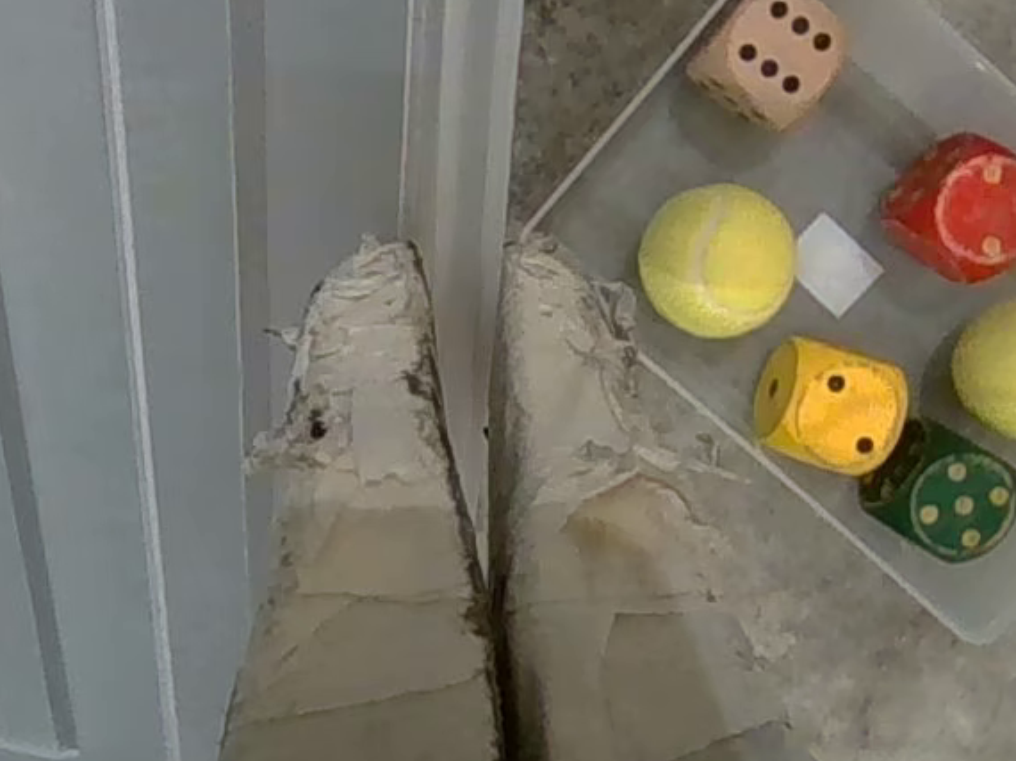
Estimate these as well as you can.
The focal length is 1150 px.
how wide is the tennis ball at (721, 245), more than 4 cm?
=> Yep.
